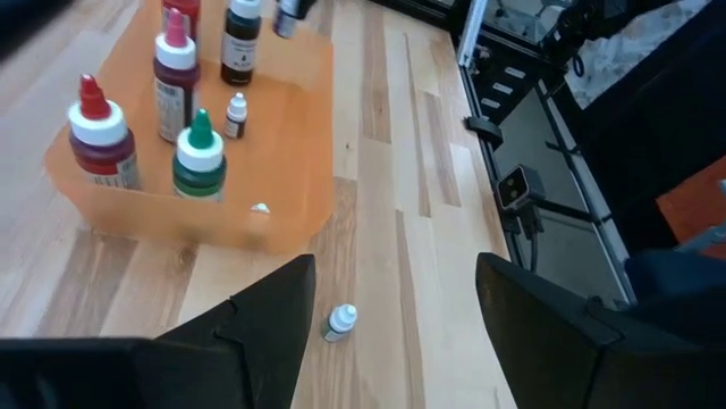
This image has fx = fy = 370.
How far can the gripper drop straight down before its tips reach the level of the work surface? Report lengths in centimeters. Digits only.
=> 19.7
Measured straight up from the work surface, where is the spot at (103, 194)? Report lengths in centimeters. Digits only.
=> 5.6
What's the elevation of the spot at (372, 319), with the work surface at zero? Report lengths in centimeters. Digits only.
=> 0.0
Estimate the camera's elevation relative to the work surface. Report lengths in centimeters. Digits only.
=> 28.6
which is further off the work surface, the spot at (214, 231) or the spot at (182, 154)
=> spot at (182, 154)
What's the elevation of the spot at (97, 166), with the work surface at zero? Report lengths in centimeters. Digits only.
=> 7.0
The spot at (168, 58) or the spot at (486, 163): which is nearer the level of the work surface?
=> spot at (486, 163)
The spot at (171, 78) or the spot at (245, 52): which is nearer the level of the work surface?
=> spot at (245, 52)
